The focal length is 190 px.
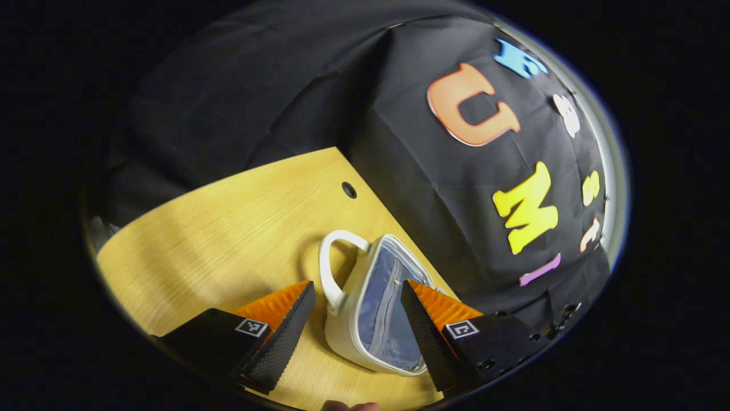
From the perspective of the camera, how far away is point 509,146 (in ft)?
1.29

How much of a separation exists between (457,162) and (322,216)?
0.41 meters

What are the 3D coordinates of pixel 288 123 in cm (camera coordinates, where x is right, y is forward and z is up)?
(-22.2, 44.1, 28.1)

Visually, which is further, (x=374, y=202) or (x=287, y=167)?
(x=374, y=202)

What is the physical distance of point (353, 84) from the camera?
0.38m

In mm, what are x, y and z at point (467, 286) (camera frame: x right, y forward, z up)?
(494, 681, -425)

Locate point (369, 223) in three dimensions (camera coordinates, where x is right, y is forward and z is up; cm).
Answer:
(1.3, 40.7, -4.1)

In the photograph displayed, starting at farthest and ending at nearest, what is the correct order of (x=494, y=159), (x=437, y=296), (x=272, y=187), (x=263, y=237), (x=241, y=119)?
(x=494, y=159)
(x=241, y=119)
(x=272, y=187)
(x=263, y=237)
(x=437, y=296)

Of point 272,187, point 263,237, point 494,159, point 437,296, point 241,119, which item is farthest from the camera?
point 494,159

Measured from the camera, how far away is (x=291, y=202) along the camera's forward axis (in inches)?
9.37

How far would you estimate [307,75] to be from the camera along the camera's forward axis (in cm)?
32.3

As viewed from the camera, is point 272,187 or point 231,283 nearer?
point 231,283

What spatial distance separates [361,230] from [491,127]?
1.642ft

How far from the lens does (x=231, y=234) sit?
14.0 cm

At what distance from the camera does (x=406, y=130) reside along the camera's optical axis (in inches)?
17.20

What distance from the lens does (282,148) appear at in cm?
49.4

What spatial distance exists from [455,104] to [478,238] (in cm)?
51.0

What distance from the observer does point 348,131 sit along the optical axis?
462mm

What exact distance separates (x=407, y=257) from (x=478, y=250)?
1.445 ft

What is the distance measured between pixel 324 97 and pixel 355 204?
1.148 feet

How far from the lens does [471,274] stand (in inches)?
25.23

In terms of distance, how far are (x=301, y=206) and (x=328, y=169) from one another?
160 millimetres

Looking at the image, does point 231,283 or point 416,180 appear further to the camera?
point 416,180
